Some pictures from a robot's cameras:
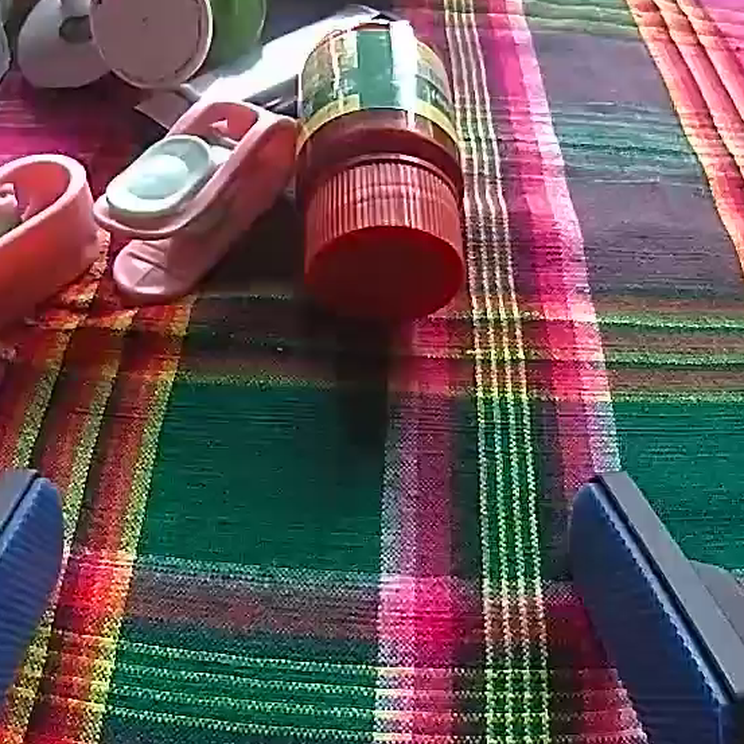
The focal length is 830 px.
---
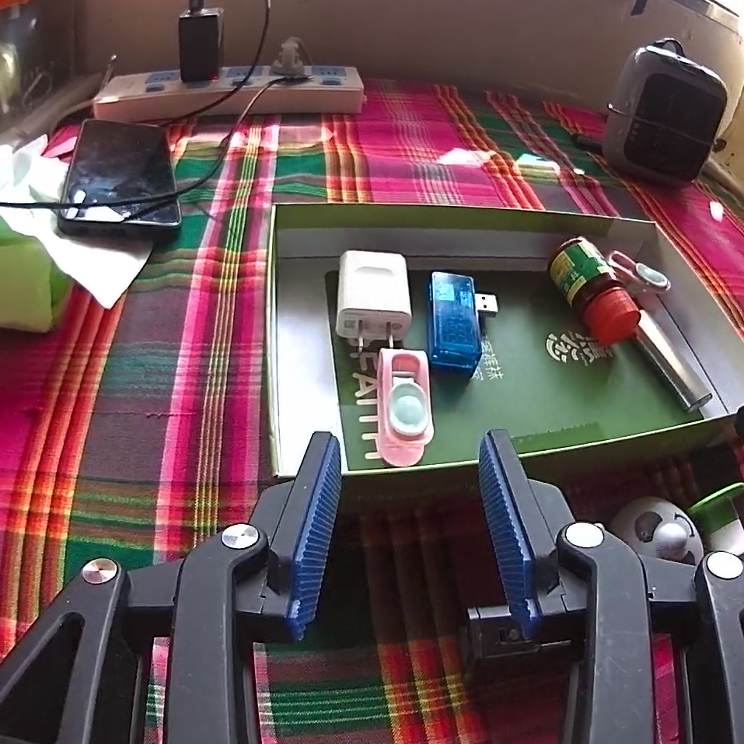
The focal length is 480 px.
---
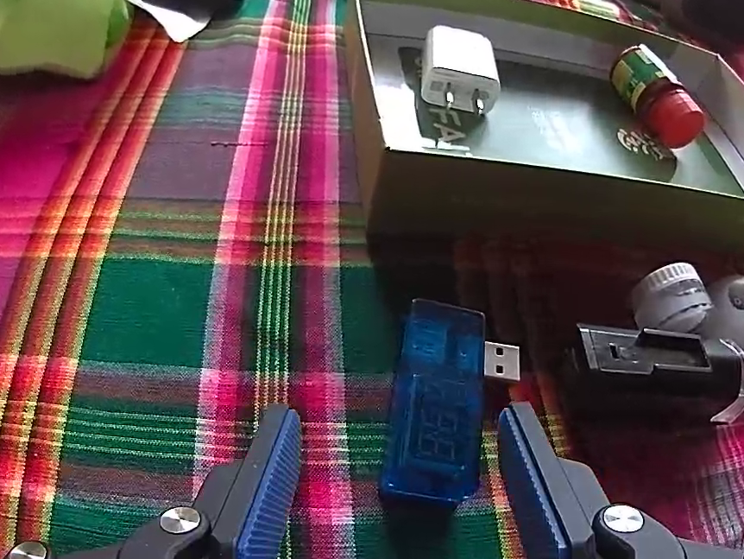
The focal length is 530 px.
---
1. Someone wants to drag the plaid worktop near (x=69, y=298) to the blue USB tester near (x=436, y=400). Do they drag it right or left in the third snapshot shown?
Right.
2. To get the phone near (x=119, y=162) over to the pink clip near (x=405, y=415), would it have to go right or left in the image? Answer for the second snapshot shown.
Right.
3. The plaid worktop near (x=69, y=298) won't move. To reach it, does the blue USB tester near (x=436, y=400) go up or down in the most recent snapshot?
Up.
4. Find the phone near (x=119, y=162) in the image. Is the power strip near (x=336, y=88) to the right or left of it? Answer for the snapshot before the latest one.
Right.
